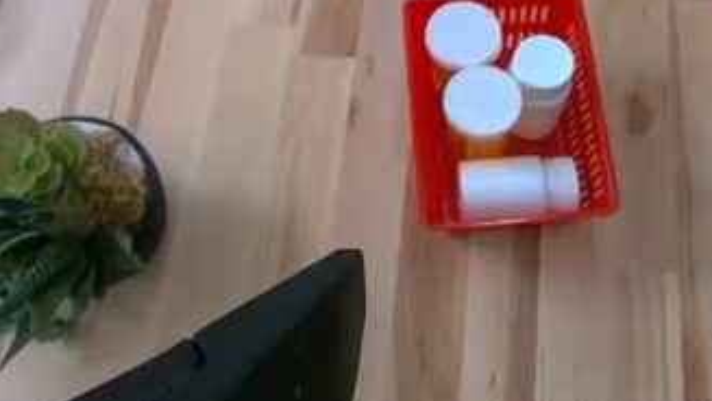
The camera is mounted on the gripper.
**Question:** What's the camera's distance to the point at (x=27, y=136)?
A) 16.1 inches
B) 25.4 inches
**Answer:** A

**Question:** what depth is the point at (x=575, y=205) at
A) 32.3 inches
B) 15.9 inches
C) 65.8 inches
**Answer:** B

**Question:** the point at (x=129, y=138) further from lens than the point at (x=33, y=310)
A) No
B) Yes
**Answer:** B

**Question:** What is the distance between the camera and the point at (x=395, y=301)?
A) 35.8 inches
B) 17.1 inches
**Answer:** B

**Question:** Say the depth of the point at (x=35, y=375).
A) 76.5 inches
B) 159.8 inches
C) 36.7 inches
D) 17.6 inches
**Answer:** D

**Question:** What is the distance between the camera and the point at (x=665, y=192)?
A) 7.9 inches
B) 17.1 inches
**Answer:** B

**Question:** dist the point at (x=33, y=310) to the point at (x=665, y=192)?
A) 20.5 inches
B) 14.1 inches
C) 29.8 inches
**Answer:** B

